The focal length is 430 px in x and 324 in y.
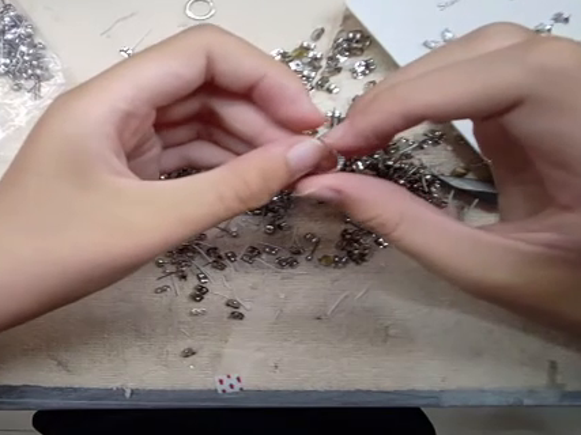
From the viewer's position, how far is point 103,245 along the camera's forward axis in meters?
0.095

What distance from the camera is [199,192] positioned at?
10.5cm

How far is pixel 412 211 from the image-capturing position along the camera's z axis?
0.423ft

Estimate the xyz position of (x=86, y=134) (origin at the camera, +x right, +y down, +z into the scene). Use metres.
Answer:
(-0.047, -0.026, 0.091)

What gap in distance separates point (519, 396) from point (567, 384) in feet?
0.069

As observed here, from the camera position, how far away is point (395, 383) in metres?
0.230

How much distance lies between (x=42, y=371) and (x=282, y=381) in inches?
4.48

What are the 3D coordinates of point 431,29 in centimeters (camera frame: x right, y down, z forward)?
(4.9, -9.5, 18.4)

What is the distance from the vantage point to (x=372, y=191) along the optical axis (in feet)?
0.414

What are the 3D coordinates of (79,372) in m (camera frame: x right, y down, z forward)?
(-0.099, 0.100, 0.190)

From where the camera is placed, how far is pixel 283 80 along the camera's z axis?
10.9cm

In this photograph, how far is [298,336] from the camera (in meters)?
0.213

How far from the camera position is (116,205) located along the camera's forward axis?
0.315ft

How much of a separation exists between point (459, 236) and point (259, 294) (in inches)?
3.93

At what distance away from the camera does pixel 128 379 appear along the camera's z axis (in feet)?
0.643
